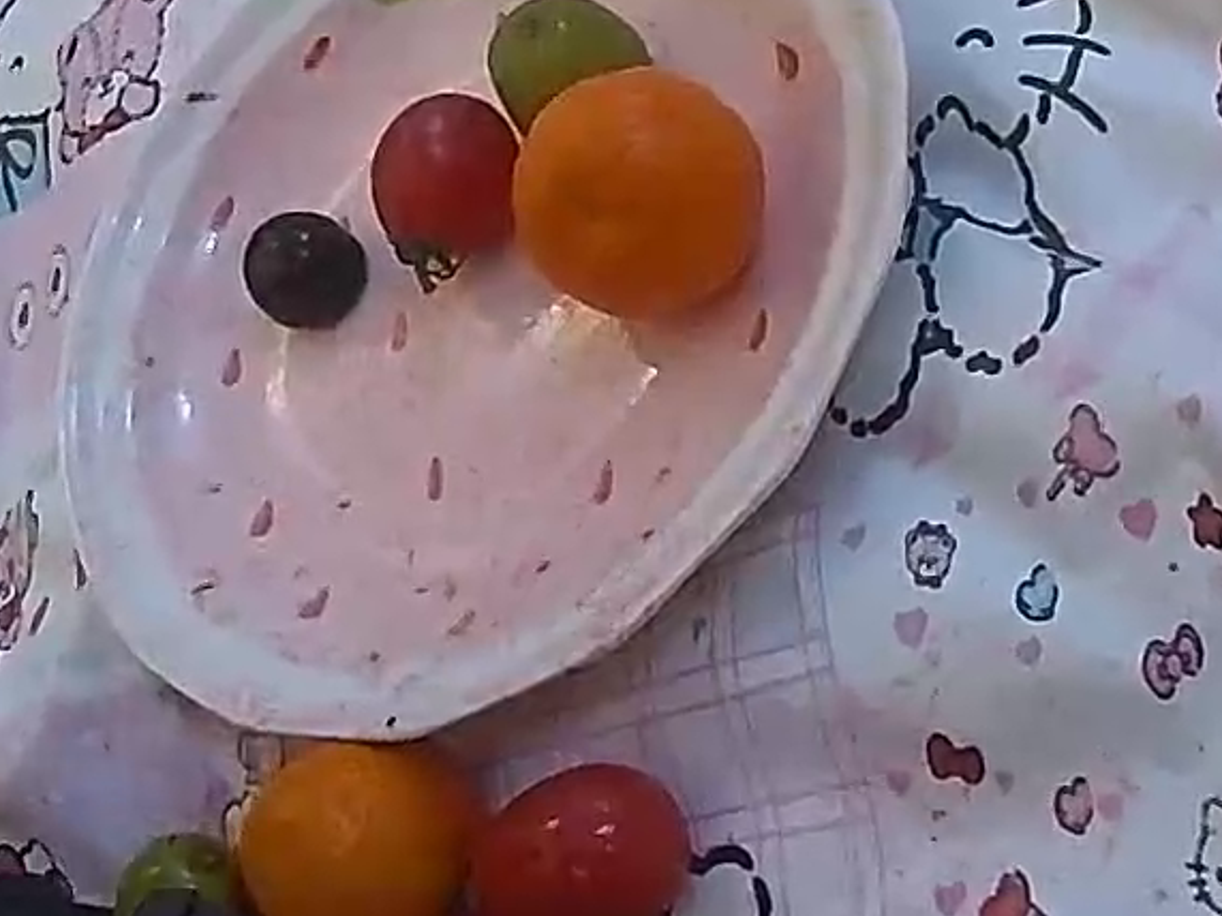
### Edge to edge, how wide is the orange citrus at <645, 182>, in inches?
1.7 inches

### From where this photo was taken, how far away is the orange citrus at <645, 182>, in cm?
21.2 centimetres

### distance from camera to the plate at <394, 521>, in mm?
258 millimetres

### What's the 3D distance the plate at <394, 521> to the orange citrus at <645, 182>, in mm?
89 millimetres

